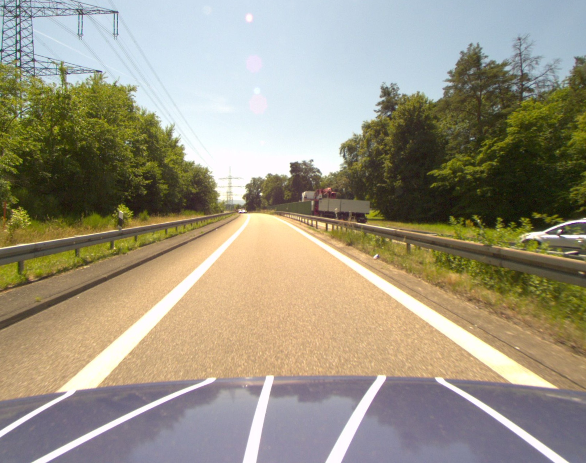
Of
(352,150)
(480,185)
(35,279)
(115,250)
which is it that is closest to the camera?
(35,279)

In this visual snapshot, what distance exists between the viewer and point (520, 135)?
27751 mm

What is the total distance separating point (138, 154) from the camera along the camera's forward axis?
30.4 m

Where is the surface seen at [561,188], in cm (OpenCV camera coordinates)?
(2059, -342, 2704)

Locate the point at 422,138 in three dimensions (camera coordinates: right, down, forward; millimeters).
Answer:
(14049, -10334, 36865)

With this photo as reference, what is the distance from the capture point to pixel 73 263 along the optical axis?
8.02 m

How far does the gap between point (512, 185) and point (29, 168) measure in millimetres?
38127

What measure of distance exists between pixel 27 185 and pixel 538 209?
40530mm

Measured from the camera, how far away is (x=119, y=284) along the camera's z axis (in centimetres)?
735

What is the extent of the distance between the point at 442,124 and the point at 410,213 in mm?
10499

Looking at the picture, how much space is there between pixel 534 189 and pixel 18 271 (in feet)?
114

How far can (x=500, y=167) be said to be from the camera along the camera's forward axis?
1318 inches

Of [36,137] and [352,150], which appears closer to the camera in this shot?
[36,137]

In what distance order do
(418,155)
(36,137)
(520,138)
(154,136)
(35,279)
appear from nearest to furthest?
(35,279) < (36,137) < (520,138) < (154,136) < (418,155)

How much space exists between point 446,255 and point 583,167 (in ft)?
93.3

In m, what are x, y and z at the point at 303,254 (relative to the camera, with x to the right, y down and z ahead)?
(0.27, 0.75, 11.00)

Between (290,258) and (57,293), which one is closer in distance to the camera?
(57,293)

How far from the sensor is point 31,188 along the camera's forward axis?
19.8 meters

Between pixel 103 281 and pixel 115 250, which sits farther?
pixel 115 250

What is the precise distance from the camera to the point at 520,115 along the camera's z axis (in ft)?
89.7

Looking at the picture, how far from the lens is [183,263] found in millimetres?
9976

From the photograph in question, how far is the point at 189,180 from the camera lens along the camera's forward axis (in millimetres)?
44834

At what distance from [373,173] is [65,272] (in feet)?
127
